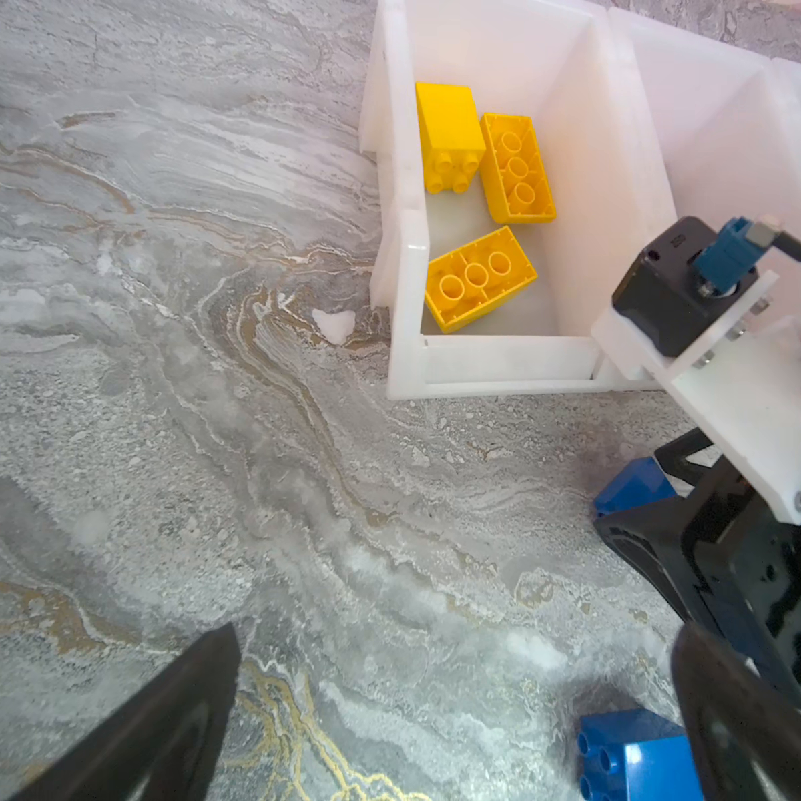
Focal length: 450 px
**Question:** From the camera's view, does putting your hand on the left side of the blue lego @ x=640, y=485 and pushing move the blue lego @ x=640, y=485 toward the yellow brick @ x=453, y=145?
**Answer:** No.

**Question:** For a vector drawn from the blue lego @ x=640, y=485 to the yellow brick @ x=453, y=145 in image coordinates, does its horizontal component point left or right?
**Answer:** Left.

